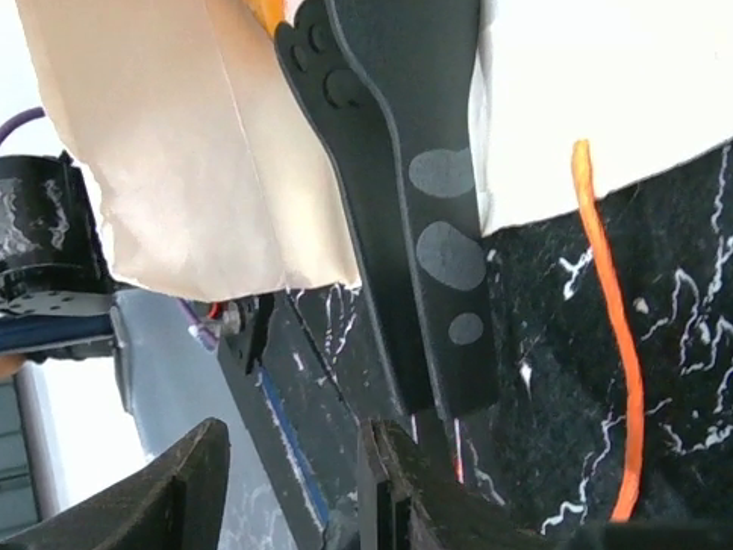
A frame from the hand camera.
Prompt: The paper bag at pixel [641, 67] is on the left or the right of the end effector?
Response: I'd say right.

